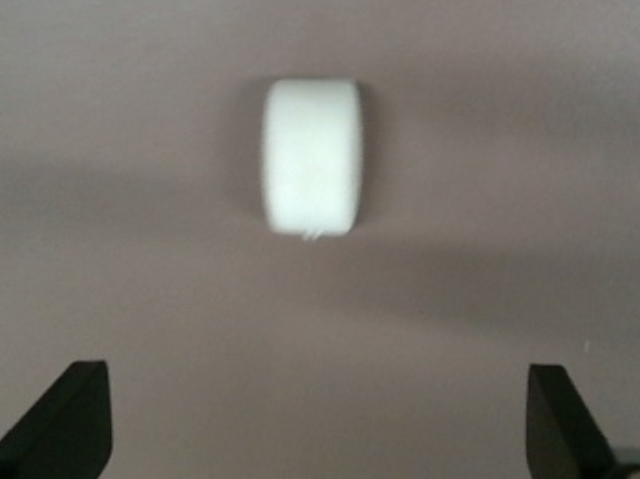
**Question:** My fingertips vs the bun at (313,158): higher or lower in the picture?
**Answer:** The fingertips are lower in the picture.

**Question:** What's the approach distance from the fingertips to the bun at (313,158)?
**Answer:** Close to 0.110m.

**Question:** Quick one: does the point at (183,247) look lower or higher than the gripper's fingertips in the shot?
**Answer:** In the shot, the point at (183,247) appears higher than the gripper's fingertips.

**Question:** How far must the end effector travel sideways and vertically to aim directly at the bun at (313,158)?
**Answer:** 0.008m left and 0.045m up, roughly.

